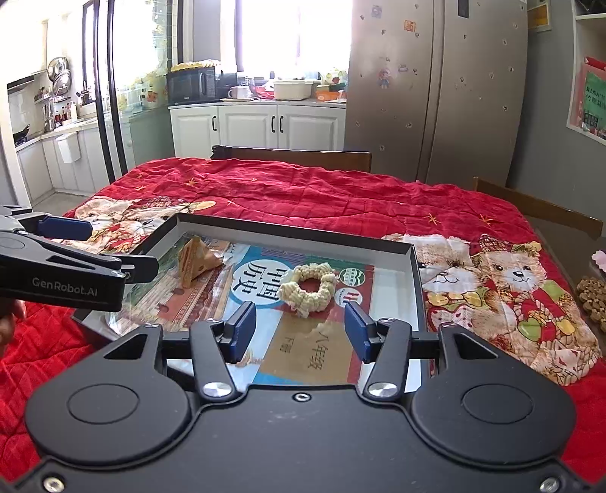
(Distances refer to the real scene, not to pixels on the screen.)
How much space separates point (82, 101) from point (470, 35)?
390.7 centimetres

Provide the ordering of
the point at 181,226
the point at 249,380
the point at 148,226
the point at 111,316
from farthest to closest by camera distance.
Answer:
1. the point at 148,226
2. the point at 181,226
3. the point at 111,316
4. the point at 249,380

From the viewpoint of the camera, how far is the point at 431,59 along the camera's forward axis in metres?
1.010

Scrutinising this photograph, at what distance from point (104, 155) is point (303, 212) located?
1772 millimetres

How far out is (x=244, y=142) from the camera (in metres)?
1.851

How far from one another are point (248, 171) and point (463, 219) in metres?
0.441

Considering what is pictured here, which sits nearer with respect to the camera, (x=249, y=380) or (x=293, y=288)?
(x=249, y=380)

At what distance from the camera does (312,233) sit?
1.113ft

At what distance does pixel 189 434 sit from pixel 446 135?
1450 mm

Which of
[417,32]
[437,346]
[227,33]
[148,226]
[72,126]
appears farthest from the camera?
[72,126]

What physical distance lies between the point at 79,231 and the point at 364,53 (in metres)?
1.324

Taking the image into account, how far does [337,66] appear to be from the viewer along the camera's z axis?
5.793 feet

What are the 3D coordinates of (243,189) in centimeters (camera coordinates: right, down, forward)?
(-10.8, -9.1, 51.7)

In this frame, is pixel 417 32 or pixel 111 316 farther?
pixel 417 32

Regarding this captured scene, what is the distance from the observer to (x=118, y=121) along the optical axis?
1.497 m

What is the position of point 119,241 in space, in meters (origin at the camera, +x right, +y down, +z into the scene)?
(-0.284, 0.004, 0.375)

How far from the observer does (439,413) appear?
4.3 cm

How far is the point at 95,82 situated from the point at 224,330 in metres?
1.965

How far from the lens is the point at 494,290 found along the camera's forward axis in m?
0.298

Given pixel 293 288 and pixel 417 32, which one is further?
pixel 417 32

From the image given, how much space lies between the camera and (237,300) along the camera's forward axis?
11.14 inches

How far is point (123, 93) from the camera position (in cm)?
152.4

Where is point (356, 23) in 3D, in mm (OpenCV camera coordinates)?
(257, -990, 1005)
